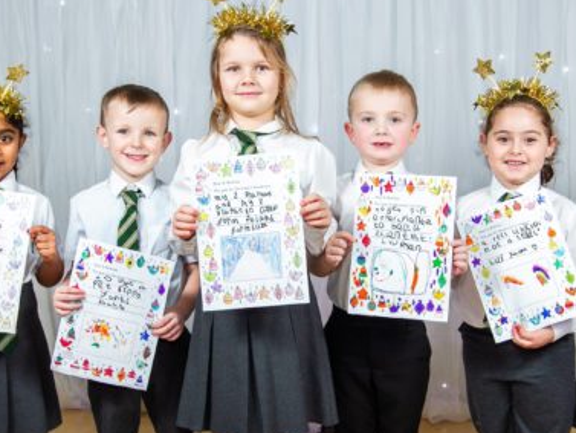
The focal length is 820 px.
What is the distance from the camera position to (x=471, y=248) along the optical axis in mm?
2140

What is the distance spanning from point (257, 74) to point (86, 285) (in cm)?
70

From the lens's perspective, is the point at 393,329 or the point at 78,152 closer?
the point at 393,329

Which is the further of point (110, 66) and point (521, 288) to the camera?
point (110, 66)

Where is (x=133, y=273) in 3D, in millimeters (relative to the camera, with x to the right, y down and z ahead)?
(-408, 150, 2201)

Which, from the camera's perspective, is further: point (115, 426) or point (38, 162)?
point (38, 162)

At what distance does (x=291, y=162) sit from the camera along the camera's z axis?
200 centimetres

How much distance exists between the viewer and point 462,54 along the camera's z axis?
3.54 m

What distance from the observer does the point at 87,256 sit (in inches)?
85.2

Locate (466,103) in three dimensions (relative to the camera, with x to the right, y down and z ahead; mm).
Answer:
(769, -486, 3528)

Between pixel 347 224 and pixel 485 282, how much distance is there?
1.38 feet

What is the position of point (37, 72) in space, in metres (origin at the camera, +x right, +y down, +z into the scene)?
(-1.08, -0.62, 3.63)

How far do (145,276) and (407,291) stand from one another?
0.69m

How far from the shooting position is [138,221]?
2.32 meters

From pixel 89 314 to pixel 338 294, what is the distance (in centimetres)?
68

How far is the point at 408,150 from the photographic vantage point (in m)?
3.52

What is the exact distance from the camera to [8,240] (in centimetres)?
213

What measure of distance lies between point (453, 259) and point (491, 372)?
1.06 feet

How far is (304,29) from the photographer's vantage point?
3.52 m

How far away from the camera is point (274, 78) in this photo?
2139 mm

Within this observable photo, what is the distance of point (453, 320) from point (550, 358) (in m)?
1.42
